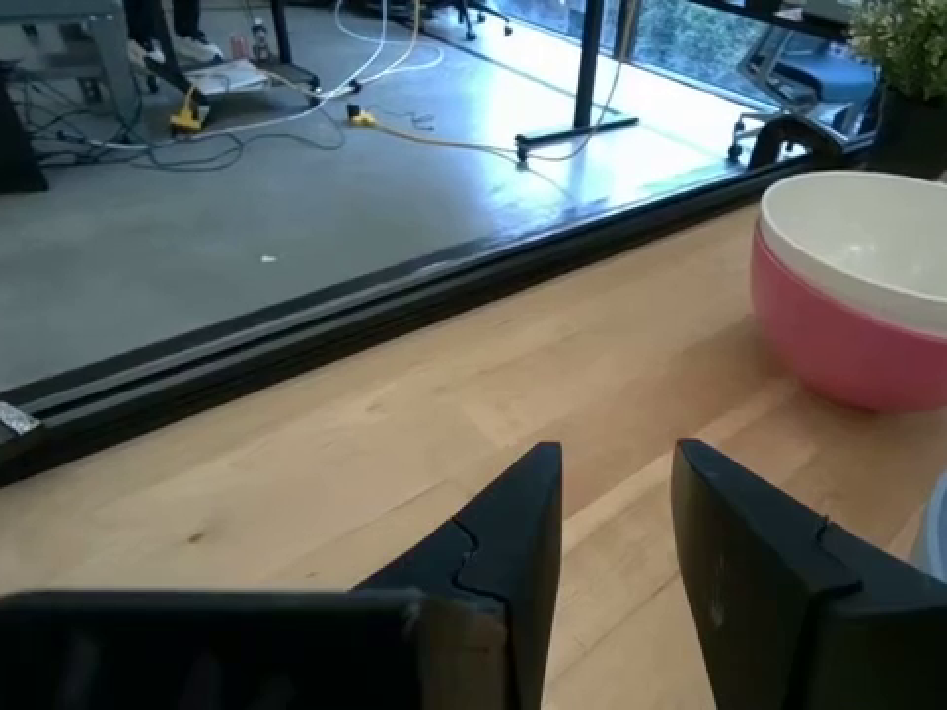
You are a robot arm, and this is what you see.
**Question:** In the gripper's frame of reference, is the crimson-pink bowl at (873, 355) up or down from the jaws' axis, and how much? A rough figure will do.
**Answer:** Move the gripper 4 centimetres down.

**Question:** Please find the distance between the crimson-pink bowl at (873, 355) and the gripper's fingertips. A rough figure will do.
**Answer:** Something like 23 centimetres.

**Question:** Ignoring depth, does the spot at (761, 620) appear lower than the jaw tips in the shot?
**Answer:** Yes.

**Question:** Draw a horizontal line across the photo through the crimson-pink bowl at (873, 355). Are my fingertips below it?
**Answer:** Yes.

